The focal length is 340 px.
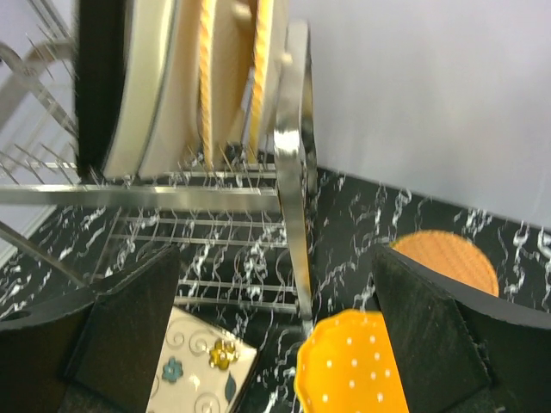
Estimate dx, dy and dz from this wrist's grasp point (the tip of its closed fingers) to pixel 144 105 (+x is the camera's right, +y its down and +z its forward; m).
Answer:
(-0.089, -0.090, 0.076)

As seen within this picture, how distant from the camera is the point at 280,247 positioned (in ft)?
2.176

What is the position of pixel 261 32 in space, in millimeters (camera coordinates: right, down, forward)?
(-11, -108, 203)

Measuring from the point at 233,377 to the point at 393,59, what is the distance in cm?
54.0

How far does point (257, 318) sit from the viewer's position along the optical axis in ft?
1.937

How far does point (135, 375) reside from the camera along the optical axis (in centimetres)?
10.4

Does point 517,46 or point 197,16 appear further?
point 517,46

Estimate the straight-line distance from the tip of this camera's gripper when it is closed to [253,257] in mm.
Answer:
514

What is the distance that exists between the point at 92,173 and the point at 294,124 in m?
0.158

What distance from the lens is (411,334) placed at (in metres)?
0.107

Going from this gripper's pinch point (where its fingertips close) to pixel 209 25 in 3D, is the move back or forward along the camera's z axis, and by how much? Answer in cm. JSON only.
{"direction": "forward", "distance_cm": 4.8}

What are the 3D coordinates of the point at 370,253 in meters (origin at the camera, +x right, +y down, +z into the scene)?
(0.173, 0.082, 0.636)

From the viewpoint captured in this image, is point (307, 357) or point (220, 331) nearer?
point (307, 357)

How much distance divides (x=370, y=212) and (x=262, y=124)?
479 millimetres

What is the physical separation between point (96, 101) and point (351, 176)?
58.1 cm

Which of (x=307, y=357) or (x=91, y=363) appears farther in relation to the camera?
(x=307, y=357)

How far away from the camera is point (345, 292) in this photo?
60.0 cm

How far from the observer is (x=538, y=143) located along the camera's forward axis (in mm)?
496

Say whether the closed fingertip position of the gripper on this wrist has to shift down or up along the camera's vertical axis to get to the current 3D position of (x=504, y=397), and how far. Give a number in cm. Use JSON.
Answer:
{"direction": "down", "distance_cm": 1.8}

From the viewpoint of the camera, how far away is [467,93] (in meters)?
0.481

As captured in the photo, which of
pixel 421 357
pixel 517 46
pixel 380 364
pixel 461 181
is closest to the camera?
pixel 421 357

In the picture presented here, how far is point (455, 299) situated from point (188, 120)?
0.236 metres

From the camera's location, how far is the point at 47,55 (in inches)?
18.25

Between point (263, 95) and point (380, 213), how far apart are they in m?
0.510

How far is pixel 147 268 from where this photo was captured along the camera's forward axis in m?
0.116

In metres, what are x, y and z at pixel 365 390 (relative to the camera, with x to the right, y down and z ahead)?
(0.127, 0.264, 0.490)

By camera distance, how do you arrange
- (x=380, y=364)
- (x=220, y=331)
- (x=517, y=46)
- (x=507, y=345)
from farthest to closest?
(x=220, y=331) → (x=380, y=364) → (x=517, y=46) → (x=507, y=345)
